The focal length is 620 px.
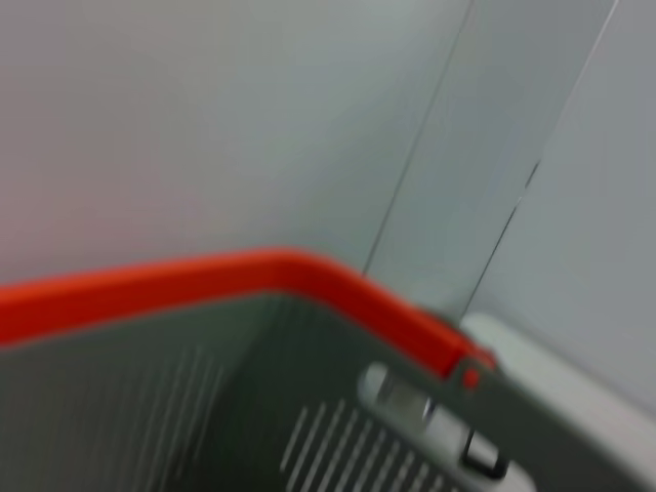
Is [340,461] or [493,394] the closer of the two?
[493,394]

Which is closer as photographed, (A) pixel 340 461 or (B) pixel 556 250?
(A) pixel 340 461

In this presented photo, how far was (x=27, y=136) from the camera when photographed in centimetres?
24.4

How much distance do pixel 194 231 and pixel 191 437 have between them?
13.2cm

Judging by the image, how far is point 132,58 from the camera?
26.2 cm

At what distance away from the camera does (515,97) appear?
63.2 cm

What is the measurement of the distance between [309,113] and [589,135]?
1.782 ft

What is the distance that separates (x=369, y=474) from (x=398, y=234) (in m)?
0.246

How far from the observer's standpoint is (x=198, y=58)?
28.8cm

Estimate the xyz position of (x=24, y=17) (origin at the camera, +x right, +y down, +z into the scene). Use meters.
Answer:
(-0.104, -0.081, 0.220)

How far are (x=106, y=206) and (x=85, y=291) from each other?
0.041 m

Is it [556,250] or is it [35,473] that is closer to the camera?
[35,473]

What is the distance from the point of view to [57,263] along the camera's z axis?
286 mm

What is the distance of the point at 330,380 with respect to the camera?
38.3cm

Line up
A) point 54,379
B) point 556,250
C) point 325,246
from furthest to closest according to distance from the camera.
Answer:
point 556,250 → point 325,246 → point 54,379

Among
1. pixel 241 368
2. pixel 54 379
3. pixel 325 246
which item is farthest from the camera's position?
pixel 325 246

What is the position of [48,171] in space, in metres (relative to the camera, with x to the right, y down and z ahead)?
(-0.112, -0.032, 0.259)

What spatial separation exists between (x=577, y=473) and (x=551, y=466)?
12 millimetres

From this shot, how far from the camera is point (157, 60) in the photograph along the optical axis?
0.890 ft

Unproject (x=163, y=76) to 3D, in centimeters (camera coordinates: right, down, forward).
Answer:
(-7.0, -7.7, 27.8)

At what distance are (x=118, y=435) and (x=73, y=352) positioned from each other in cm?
7.3

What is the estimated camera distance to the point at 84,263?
0.298 metres

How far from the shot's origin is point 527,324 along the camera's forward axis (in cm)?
86.8
